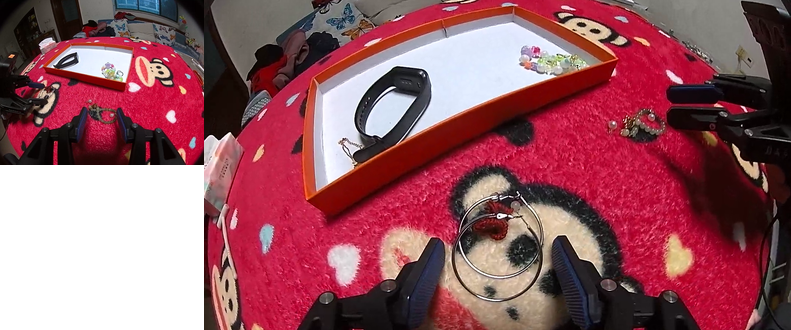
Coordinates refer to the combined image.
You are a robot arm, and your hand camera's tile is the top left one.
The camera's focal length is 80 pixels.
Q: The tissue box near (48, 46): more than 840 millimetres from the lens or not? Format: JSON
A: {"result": false}
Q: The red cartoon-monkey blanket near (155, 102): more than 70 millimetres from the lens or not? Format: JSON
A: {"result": true}
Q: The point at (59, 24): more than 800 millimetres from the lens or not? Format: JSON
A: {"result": true}
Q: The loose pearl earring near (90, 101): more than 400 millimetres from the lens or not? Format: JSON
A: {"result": false}
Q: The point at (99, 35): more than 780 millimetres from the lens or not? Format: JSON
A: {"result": true}
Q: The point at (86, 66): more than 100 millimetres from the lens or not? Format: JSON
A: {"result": true}
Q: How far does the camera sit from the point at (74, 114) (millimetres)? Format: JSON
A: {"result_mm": 153}
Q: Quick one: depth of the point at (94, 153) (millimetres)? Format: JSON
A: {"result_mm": 98}
